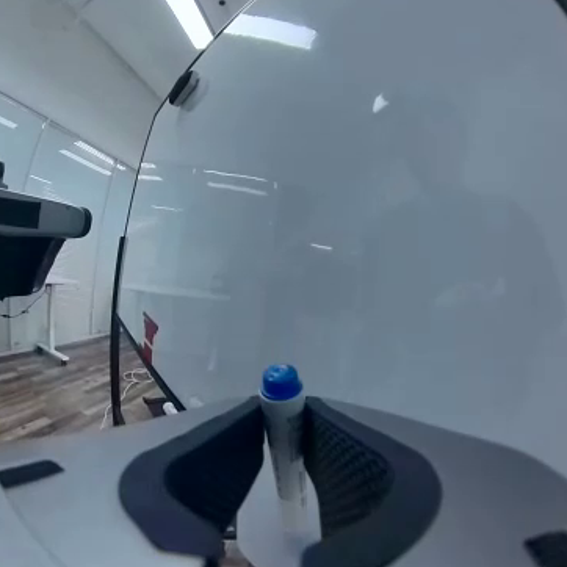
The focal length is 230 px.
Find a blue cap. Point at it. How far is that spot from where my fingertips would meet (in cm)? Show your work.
Where the fingertips would meet: pixel (267, 391), depth ≈ 10.7 cm
Blue cap: pixel (282, 384), depth ≈ 9.4 cm
Forward = object depth − fingertip depth = 9.4 − 10.7 = -1.3 cm
Right of the fingertips ≈ 0.7 cm
Down from the fingertips ≈ -0.9 cm
Total distance = √(forward² + right² + down²) = √((-1.3)² + 0.7² + (-0.9)²) = 1.7 cm
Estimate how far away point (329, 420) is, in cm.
8.2
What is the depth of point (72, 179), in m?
2.034
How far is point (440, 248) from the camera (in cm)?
12.0
